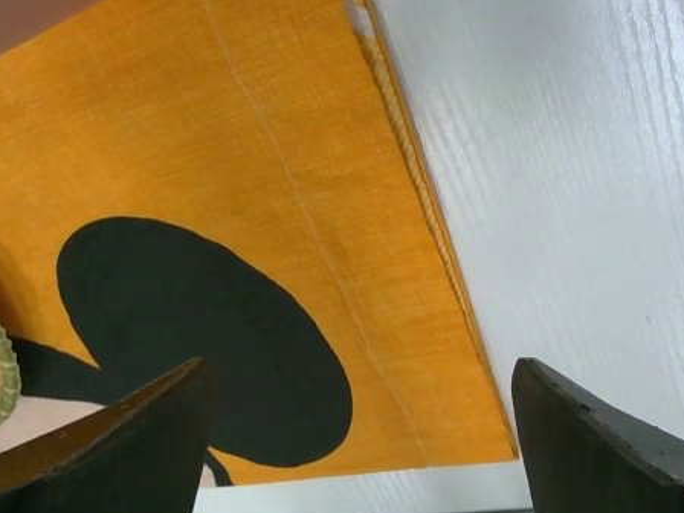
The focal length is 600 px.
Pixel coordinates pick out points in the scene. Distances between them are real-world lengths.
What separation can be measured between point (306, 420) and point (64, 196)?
0.156 metres

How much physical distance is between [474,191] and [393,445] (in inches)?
5.79

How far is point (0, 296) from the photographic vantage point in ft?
1.036

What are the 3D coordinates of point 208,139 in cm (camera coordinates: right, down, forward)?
(-5.1, -4.4, 23.4)

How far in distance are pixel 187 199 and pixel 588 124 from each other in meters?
0.157

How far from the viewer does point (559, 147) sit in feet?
0.665

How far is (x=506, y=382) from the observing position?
0.265 m

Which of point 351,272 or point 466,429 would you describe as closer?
point 351,272

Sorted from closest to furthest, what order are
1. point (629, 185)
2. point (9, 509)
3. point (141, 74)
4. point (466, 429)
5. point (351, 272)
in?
point (9, 509), point (629, 185), point (141, 74), point (351, 272), point (466, 429)

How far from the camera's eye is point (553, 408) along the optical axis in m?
0.113

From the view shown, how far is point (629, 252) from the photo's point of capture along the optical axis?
0.708 feet

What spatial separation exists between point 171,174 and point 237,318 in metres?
0.073

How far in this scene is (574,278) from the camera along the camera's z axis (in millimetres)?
228

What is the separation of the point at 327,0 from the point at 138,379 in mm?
222

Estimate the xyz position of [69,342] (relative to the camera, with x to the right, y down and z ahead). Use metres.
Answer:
(-0.144, 0.046, 0.322)

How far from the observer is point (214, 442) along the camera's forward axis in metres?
0.339

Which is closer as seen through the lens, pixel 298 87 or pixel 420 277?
pixel 298 87

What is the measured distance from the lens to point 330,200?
23.4 cm

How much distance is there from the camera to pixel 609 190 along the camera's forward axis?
20.6cm

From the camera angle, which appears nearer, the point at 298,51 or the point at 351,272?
the point at 298,51

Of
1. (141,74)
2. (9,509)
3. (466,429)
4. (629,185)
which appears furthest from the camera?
(466,429)

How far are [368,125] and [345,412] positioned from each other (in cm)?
15.0

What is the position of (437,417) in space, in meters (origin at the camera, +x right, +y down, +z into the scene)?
(0.046, 0.078, 0.283)
